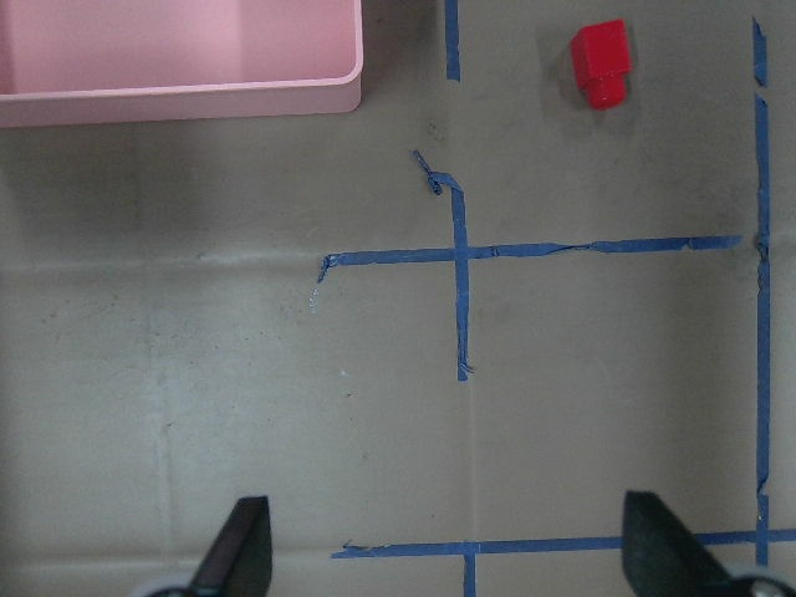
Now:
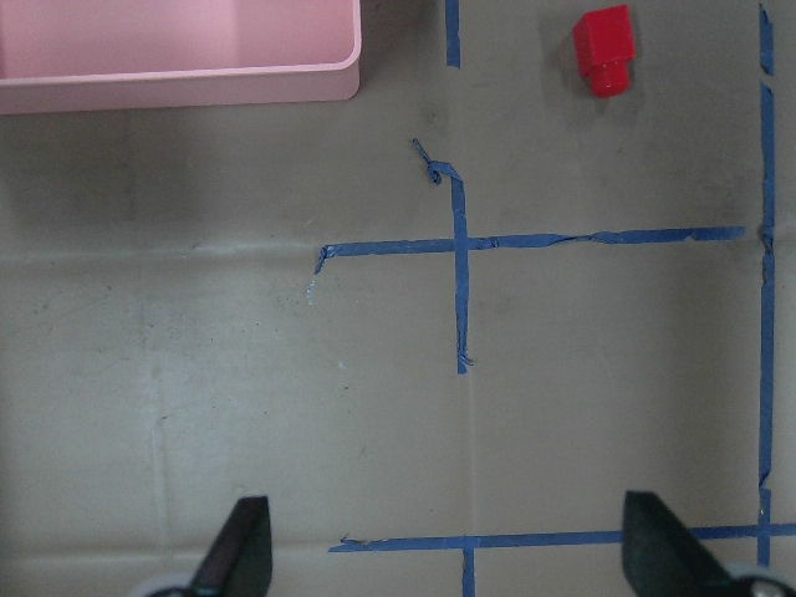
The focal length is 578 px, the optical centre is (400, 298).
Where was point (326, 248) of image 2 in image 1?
[329, 257]
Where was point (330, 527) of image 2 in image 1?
[332, 533]
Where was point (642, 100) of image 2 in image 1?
[638, 112]
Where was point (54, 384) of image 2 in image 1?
[60, 392]
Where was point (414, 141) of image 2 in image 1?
[415, 152]
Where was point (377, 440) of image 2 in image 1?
[379, 447]
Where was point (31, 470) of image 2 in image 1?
[38, 477]
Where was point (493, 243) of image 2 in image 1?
[492, 252]
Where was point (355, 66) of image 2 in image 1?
[357, 80]
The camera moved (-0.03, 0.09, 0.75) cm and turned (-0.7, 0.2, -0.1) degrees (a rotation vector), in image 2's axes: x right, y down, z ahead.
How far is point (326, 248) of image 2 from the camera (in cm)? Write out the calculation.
In image 1: (329, 257)
Lens distortion: small
Without the rotation = (329, 257) rotated by (0.7, -0.2, 0.1) degrees = (327, 250)
Disparity in y = 250 - 248 = 2 px, too small to triangulate
Depth ≈ 45.1 cm
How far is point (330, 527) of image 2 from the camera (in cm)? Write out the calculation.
In image 1: (332, 533)
Lens distortion: small
Without the rotation = (332, 533) rotated by (0.7, -0.2, 0.1) degrees = (330, 525)
Disparity in y = 525 - 527 = -2 px, too small to triangulate
Depth ≈ 46.8 cm
